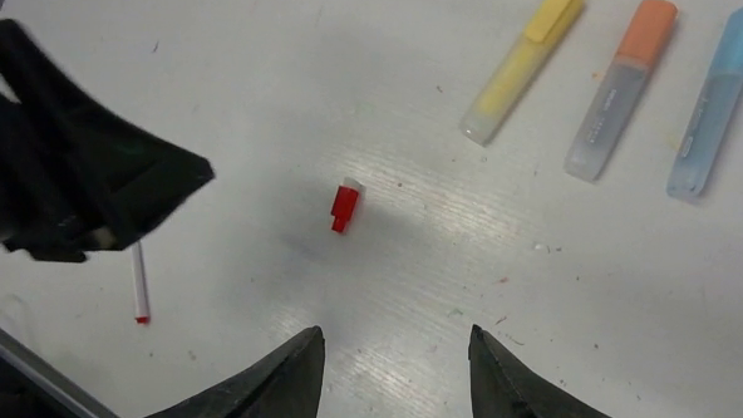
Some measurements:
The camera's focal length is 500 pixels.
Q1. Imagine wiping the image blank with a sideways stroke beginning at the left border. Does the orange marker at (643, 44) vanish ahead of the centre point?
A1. no

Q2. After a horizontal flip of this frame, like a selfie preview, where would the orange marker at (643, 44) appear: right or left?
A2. left

